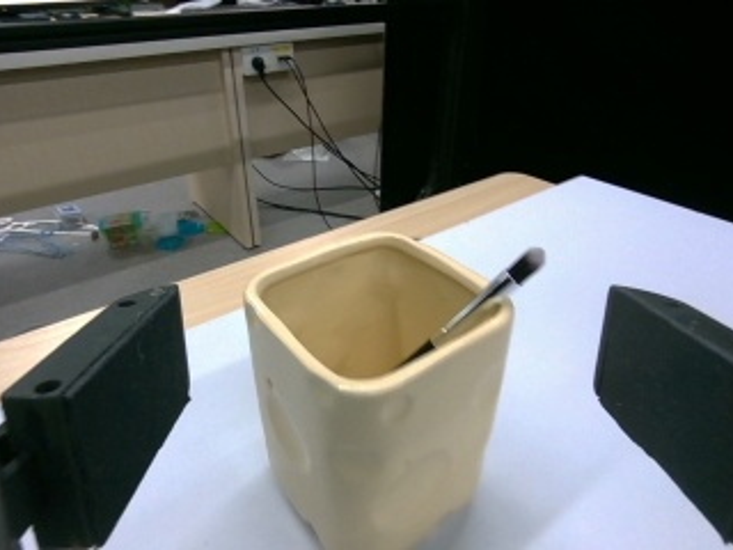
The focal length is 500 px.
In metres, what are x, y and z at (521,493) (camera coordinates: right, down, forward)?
(0.073, 0.104, 0.238)

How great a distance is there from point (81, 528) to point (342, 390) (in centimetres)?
8.8

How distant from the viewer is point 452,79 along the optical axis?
1.294m

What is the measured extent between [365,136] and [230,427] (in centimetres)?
164.6

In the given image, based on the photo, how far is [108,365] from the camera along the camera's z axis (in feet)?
0.228

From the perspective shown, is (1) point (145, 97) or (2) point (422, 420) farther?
(1) point (145, 97)

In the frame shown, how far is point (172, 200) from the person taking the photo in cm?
205.8

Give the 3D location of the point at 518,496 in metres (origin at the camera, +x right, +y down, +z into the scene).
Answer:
(0.072, 0.104, 0.236)

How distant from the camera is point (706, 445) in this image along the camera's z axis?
0.069m

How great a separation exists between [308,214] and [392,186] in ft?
1.864

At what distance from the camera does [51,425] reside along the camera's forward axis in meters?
0.061

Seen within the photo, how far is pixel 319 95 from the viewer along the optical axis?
1604 mm

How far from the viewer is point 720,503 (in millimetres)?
66

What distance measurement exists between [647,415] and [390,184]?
1.456 m

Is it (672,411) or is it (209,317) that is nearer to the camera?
(672,411)

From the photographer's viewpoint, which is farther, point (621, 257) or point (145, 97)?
point (145, 97)

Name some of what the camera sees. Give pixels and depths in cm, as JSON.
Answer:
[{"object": "brush", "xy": [479, 301], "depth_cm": 18.5}, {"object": "cream cup", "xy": [376, 388], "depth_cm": 14.6}]

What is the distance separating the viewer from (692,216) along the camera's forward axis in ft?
1.656
